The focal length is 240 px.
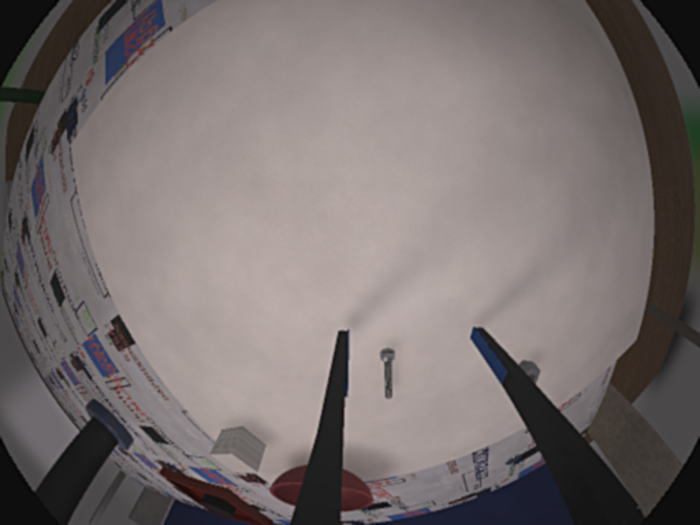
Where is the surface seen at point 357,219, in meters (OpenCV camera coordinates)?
(0.003, -0.018, 0.098)

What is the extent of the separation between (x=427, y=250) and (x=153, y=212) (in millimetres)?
138

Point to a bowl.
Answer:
[349, 481]

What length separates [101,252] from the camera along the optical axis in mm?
103

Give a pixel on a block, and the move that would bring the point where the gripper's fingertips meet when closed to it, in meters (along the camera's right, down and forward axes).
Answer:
(238,450), offset (-0.107, 0.095, 0.012)

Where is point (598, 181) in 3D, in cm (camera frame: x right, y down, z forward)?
(15.1, -5.0, 8.6)

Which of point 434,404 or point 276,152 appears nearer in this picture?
point 276,152

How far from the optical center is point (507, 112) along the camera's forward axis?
8.2 cm

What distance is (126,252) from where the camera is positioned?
0.103m

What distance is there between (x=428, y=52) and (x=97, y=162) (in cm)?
20.2

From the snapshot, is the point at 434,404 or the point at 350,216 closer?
the point at 350,216

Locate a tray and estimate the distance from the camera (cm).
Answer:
(215, 491), 18.1 cm

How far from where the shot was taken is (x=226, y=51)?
75mm

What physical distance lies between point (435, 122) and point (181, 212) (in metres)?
0.123

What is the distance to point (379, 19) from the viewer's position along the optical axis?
7.1 cm

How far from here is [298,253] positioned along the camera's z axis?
102 mm

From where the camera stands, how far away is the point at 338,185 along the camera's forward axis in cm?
9.4

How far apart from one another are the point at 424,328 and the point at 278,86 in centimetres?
13.0

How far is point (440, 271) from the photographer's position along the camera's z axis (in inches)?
4.07

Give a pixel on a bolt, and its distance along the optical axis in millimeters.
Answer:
(387, 356), 108 millimeters
